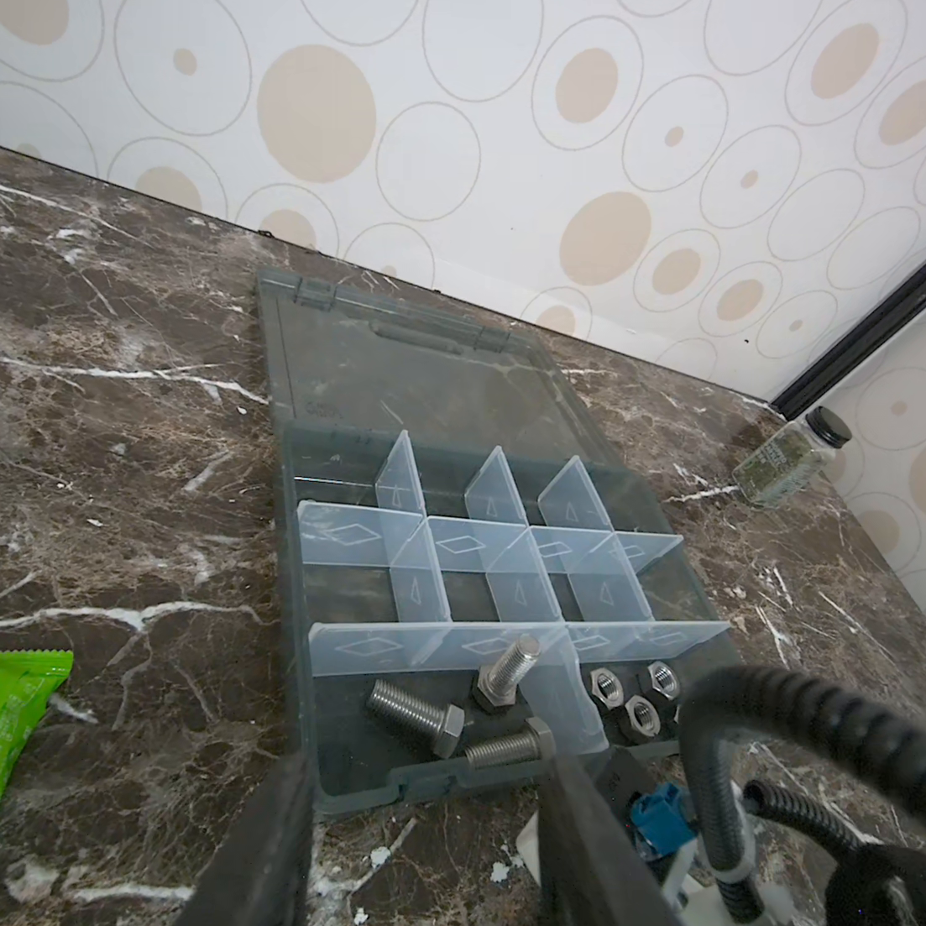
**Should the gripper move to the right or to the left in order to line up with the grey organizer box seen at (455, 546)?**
right

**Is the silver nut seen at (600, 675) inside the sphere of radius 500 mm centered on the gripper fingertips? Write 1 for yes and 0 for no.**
1

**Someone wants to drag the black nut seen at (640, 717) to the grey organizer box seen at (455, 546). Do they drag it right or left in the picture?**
left

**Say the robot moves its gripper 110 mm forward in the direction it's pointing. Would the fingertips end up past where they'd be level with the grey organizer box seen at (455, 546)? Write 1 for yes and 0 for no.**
0

